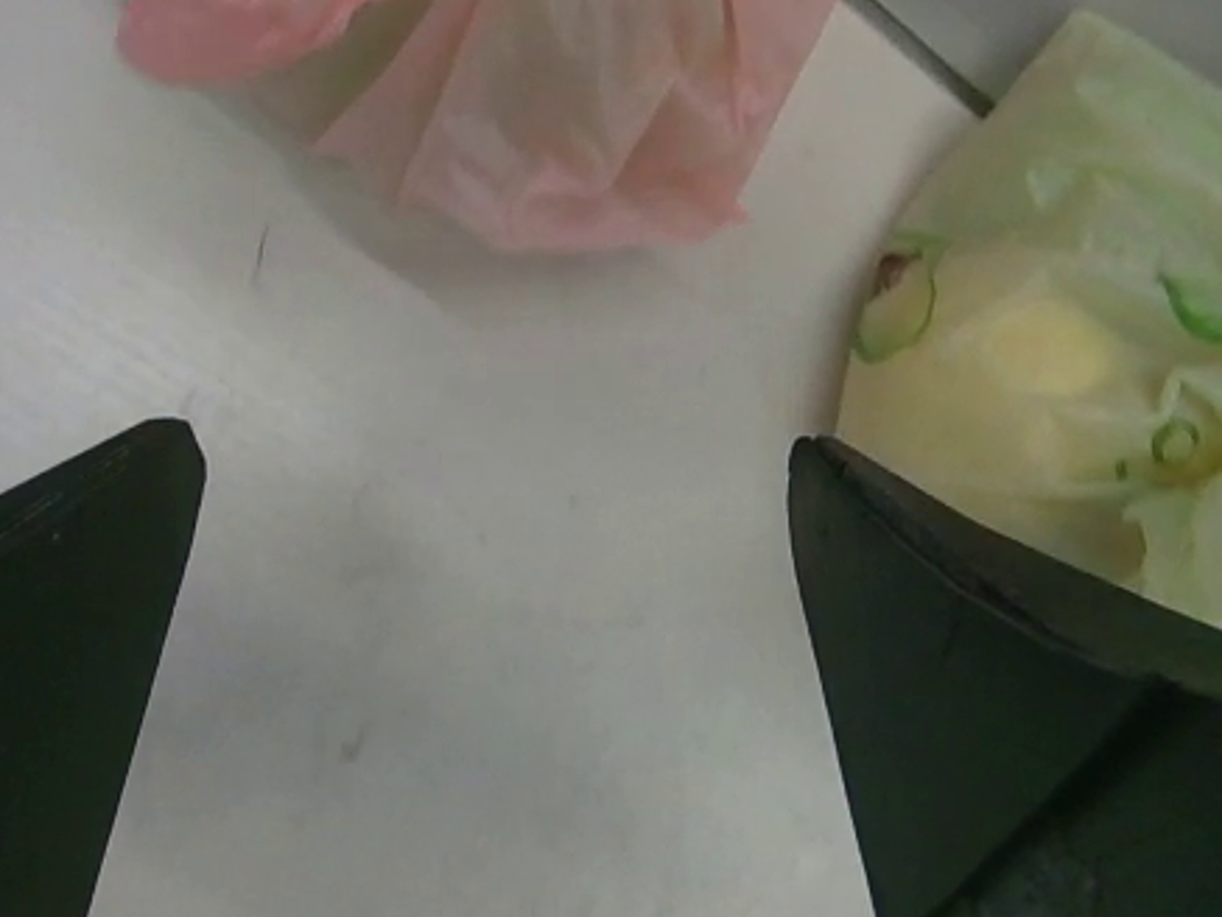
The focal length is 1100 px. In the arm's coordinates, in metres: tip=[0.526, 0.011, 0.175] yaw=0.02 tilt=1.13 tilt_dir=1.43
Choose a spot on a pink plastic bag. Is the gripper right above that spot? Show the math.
Pink plastic bag: pixel (577, 99)
Going straight down, the gripper lands at: (323, 508)
Gap right in the picture ≈ 0.038 m
Gap up in the picture ≈ 0.085 m
Picture right, in the arm's axes = (cos(yaw), sin(yaw)) = (cos(0.02), sin(0.02)) = (1.000, 0.020)
Picture up, in the arm's axes = (-sin(yaw), cos(yaw)) = (-0.020, 1.000)
Move = gap right × picture right + gap up × picture up = 0.038 × (1.000, 0.020) + 0.085 × (-0.020, 1.000) = (0.036, 0.086) m
New position = tip + move = (0.526, 0.011) + (0.036, 0.086) = (0.562, 0.097) m
Distance to move = √(0.036² + 0.086²) = 0.093 m
Lined up (within 0.02 m)? 0.093 ≥ 0.02, so no
